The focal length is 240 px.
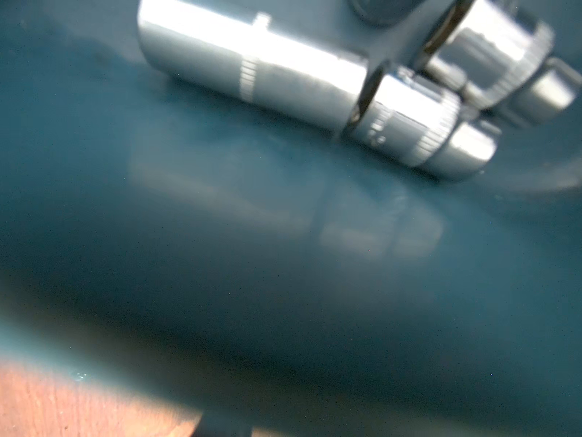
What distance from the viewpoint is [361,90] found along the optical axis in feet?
0.194

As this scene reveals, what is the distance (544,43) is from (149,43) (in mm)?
82

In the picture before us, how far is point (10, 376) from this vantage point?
10.5 centimetres

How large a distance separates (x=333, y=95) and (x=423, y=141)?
23mm

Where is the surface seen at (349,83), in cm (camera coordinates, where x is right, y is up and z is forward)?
(1.2, 2.7, 5.3)

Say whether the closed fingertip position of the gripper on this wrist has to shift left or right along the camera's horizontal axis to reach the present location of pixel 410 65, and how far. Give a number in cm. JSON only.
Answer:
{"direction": "right", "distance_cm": 3.3}

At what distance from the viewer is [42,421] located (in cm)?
11.4

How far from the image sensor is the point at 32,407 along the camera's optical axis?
11.1cm

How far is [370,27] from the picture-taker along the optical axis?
59 mm

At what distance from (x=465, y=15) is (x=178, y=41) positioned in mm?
59

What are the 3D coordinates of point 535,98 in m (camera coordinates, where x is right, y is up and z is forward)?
(0.053, 0.024, 0.055)

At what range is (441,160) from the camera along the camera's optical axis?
2.39 inches

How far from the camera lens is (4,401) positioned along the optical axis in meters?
0.110

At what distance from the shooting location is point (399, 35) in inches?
2.36

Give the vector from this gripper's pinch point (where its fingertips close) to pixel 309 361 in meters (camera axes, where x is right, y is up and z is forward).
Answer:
(0.008, 0.019, -0.038)

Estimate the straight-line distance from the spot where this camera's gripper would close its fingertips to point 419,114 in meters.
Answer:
0.088

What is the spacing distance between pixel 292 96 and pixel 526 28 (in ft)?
0.156

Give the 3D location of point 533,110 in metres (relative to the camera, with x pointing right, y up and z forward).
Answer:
(0.054, 0.023, 0.057)

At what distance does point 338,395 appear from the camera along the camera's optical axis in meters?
0.058
